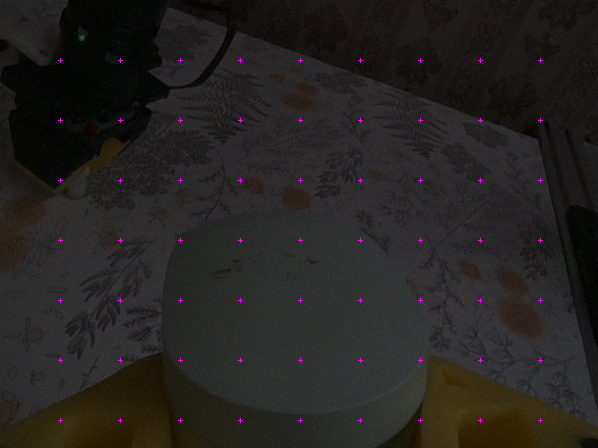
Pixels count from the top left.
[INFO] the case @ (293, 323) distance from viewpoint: 7.1 centimeters
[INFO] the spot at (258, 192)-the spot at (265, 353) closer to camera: the spot at (265, 353)
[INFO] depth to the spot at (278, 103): 58.0 centimeters
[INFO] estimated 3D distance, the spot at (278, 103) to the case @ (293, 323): 53.2 centimeters
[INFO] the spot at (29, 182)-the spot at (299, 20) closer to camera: the spot at (29, 182)
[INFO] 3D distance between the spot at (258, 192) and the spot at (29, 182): 18.6 centimeters
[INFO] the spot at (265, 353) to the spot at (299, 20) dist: 73.7 centimeters
